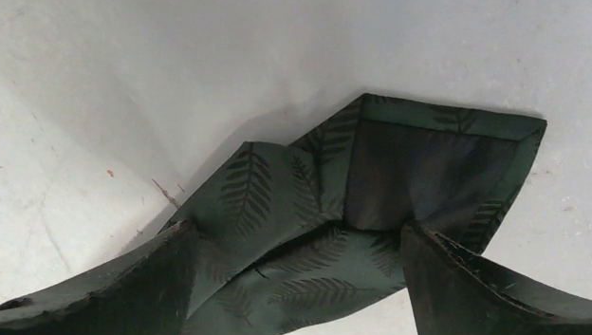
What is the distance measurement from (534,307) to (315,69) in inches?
3.26

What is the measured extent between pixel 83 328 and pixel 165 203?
84mm

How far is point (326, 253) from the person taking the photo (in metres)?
0.153

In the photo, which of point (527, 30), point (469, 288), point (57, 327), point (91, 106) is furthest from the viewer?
point (91, 106)

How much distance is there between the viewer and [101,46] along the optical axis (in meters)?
0.123

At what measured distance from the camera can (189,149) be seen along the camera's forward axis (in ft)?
0.460

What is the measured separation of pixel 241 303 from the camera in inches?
6.77

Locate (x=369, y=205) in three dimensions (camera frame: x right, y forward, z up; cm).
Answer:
(2.6, 14.2, -1.3)

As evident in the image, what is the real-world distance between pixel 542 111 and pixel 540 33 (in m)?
0.024

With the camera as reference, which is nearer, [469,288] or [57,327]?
[57,327]

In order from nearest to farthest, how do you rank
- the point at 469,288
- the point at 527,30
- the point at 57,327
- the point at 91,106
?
the point at 57,327, the point at 469,288, the point at 527,30, the point at 91,106

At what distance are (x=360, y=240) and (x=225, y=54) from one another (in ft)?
0.261

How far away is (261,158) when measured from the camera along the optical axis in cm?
13.6

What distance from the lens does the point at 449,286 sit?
0.098m

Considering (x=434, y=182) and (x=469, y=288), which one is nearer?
(x=469, y=288)

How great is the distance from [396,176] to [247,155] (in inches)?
1.98

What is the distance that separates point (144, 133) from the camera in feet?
0.453

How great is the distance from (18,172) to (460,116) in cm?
15.7

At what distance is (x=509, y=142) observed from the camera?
127 millimetres

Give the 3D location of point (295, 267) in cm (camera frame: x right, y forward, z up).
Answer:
(0.0, 15.8, -3.9)

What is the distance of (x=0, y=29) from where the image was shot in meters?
0.123

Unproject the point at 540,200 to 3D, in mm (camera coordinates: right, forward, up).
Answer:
(85, 140, -12)

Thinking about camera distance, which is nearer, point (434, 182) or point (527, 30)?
point (527, 30)
